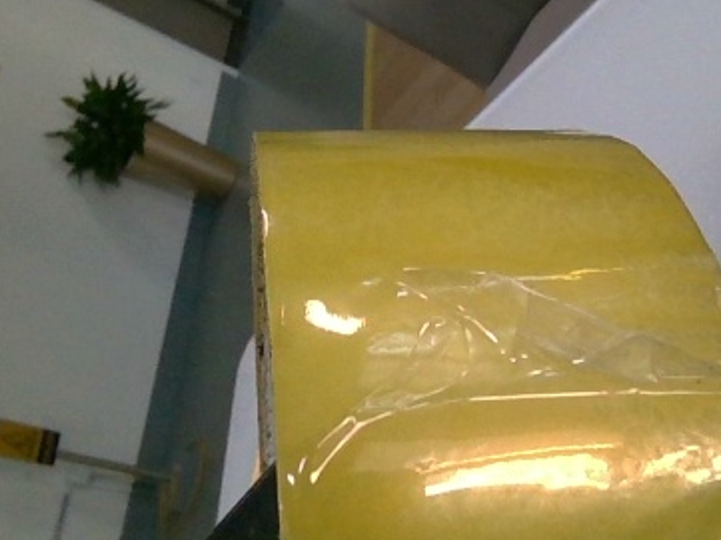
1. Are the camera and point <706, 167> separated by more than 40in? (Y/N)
N
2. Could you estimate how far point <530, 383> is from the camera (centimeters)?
Approximately 7.6cm.
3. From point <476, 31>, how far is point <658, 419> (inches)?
About 52.2in, straight-line.
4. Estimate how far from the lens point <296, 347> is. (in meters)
Maybe 0.077m.
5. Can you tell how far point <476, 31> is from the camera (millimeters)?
Close to 1323mm.
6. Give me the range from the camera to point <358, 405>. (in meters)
It's 0.074m away.
